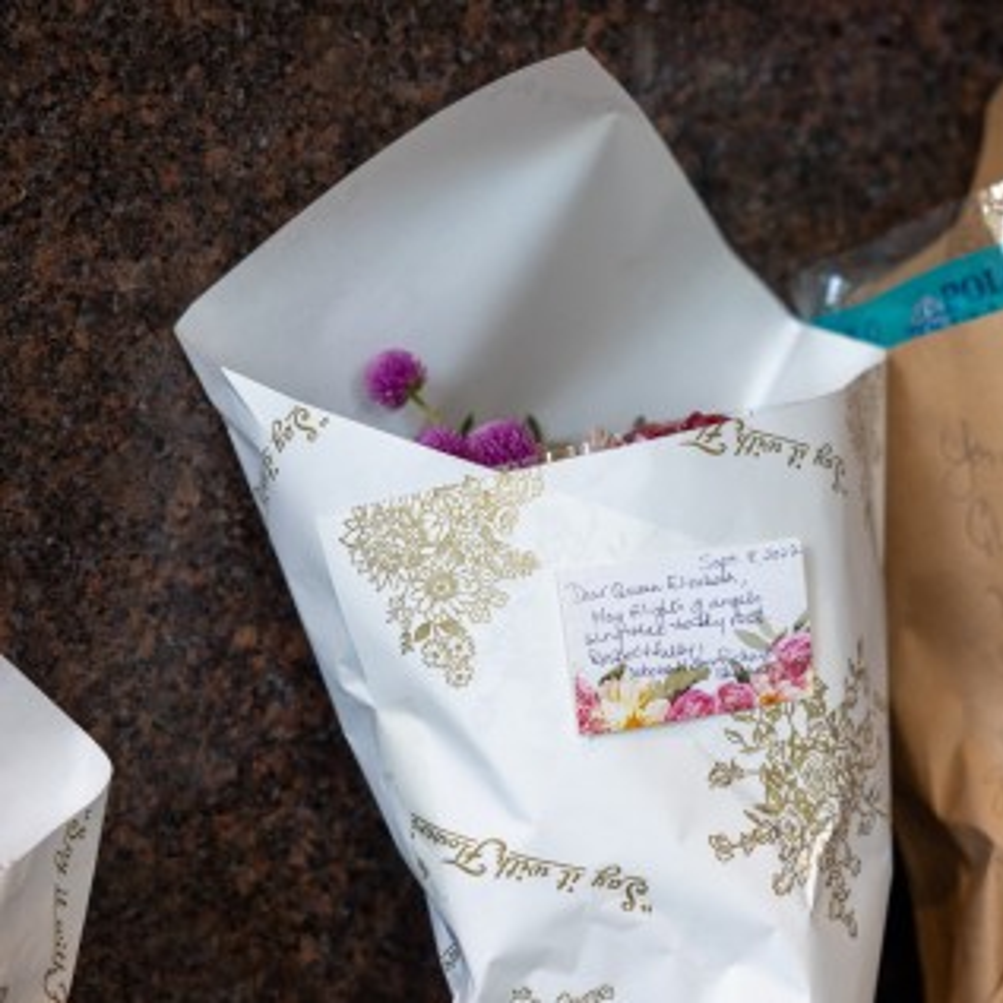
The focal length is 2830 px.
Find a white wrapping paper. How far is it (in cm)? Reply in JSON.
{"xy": [492, 558], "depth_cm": 102.0}
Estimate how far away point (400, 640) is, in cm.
102.6
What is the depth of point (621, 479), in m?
1.02
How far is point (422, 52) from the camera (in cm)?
111.7
